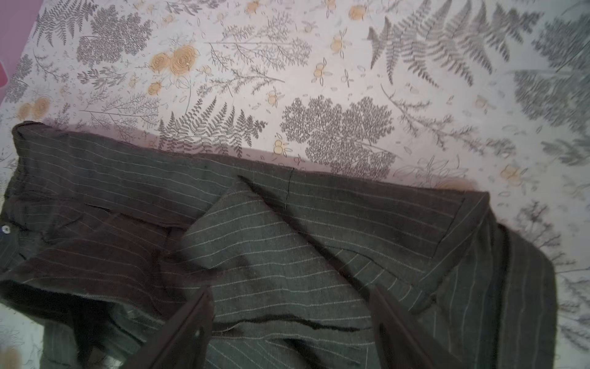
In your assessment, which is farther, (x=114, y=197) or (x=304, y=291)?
(x=114, y=197)

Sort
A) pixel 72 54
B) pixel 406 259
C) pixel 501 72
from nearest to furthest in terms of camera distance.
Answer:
pixel 406 259, pixel 501 72, pixel 72 54

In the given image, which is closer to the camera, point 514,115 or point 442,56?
point 514,115

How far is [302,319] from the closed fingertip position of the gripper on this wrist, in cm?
10.8

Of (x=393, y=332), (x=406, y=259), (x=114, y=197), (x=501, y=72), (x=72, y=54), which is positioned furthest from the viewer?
(x=72, y=54)

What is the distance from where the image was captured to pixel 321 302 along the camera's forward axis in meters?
0.176

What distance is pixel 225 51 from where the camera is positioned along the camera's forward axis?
0.279 metres

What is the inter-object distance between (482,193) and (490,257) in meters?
0.050

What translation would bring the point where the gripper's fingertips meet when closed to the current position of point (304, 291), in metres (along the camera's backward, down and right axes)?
(-0.087, 0.041, 0.011)

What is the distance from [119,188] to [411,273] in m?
0.345

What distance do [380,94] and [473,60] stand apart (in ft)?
0.298

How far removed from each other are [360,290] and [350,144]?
133 mm

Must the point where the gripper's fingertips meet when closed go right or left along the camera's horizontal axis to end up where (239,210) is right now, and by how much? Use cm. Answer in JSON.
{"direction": "left", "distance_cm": 5.0}

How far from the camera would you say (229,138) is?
0.256 m

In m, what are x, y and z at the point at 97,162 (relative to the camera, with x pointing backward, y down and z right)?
(-0.270, -0.021, -0.254)

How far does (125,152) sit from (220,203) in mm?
148

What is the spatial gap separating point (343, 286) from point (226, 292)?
0.107 m

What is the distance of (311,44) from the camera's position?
25.0 centimetres

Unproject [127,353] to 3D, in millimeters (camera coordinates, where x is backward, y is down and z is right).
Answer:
(-224, 177, -179)

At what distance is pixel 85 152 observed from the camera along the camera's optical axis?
0.895 feet

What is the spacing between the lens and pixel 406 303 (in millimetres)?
173

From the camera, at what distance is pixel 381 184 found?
0.191 meters

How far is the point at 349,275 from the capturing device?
0.191 metres

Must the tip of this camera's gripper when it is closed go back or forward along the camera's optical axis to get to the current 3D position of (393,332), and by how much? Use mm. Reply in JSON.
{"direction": "back", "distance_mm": 20}

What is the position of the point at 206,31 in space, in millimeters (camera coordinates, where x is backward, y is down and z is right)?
(-292, -196, -121)

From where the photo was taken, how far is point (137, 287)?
165mm

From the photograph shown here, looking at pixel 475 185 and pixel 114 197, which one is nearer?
pixel 475 185
